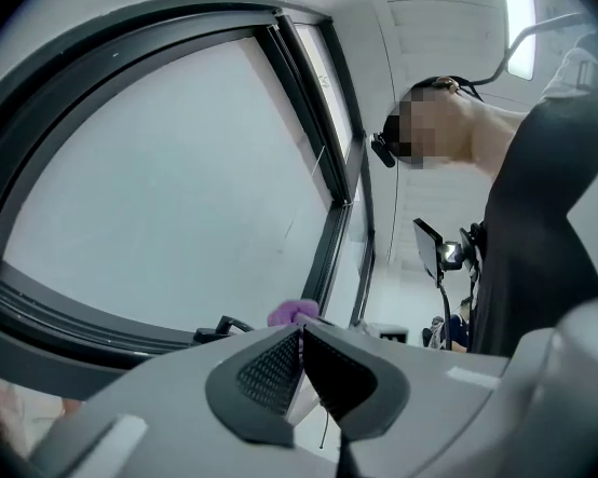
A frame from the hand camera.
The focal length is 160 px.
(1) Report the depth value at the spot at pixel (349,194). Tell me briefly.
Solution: It's 85 cm away.
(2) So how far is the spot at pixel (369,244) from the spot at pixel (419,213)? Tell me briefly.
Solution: Somewhere around 117 cm.
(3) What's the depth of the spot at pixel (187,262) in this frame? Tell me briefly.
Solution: Somewhere near 29 cm.
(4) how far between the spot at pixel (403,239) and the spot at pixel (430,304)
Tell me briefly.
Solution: It comes to 186 cm.
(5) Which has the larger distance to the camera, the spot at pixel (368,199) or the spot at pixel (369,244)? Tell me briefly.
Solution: The spot at pixel (369,244), it's more distant.
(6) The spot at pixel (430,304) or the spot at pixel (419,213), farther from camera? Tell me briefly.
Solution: The spot at pixel (430,304) is the more distant one.
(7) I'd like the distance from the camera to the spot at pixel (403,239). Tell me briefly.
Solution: 311 cm.
